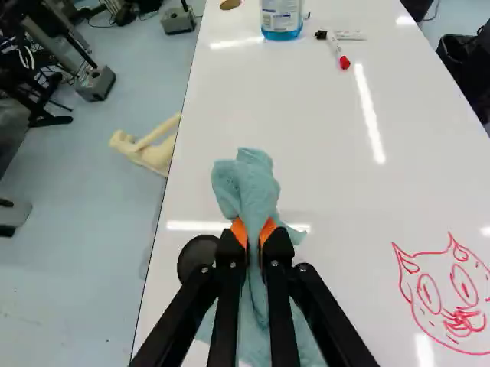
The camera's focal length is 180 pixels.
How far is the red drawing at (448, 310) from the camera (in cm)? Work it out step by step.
Physical span ≈ 12.0 cm
Endpoints: (440, 251), (454, 350)
Span in pixels = √((454 - 440)² + (350 - 251)²) = 100 px
Distance from the camera = focal length · physical span / span in pixels = 180 · 12.0 / 100 = 21.6 cm
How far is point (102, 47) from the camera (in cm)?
225.8
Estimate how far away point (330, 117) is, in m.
0.367
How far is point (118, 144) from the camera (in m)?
1.328
